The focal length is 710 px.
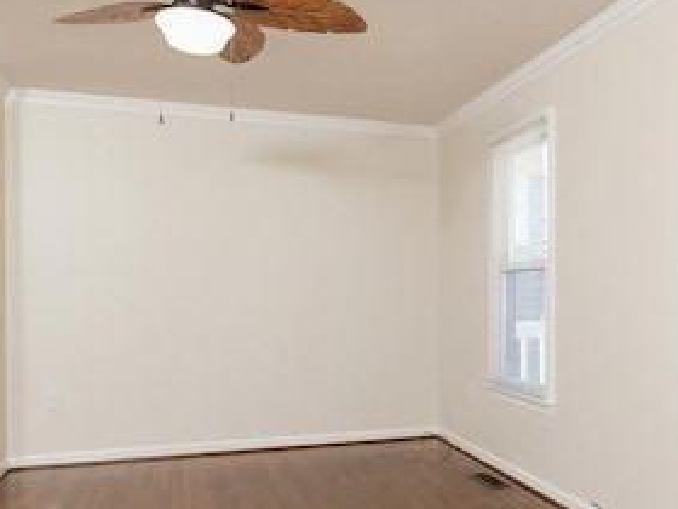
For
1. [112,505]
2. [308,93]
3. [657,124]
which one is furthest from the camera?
[308,93]

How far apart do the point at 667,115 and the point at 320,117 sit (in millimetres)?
3025

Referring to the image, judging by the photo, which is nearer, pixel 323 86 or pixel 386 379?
pixel 323 86

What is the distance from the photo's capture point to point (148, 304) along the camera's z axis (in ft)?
17.0

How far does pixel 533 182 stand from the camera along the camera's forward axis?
4421mm

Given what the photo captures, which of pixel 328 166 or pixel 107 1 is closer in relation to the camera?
pixel 107 1

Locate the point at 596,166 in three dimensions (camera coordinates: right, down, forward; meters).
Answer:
(1.30, -0.44, 3.42)

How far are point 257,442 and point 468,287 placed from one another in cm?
192

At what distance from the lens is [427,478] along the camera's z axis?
4.33m

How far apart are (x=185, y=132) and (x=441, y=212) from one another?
1.98 m

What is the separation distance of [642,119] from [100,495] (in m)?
3.57

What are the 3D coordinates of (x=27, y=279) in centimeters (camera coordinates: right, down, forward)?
(-201, 19, 505)

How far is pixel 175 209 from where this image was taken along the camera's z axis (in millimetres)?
5259

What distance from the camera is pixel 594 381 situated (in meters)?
3.37

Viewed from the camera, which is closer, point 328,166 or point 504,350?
point 504,350

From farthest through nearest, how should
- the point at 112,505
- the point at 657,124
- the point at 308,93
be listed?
the point at 308,93 → the point at 112,505 → the point at 657,124

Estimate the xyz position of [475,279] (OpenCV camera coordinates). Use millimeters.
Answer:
(990, 187, 4935)

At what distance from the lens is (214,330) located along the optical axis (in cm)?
527

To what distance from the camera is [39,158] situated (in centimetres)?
511

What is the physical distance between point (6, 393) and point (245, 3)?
3374 mm

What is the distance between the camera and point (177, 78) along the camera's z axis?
4636 millimetres

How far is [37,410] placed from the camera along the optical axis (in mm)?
5005

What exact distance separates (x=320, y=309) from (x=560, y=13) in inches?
114
